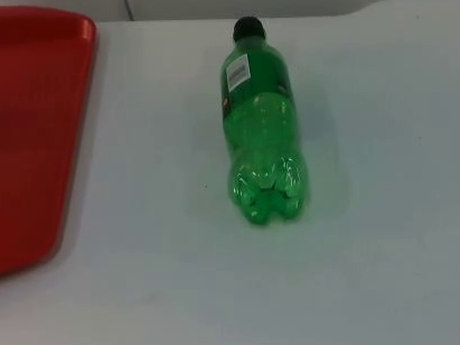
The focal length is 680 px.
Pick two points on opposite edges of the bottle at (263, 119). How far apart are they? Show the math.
Physical size ≈ 6.1 cm
Edges: (223, 123), (295, 116)
Size in the image = sqrt((295 - 223)^2 + (123 - 116)^2) = 72 px
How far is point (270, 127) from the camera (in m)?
0.534
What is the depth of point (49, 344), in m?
0.482
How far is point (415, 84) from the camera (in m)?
0.638
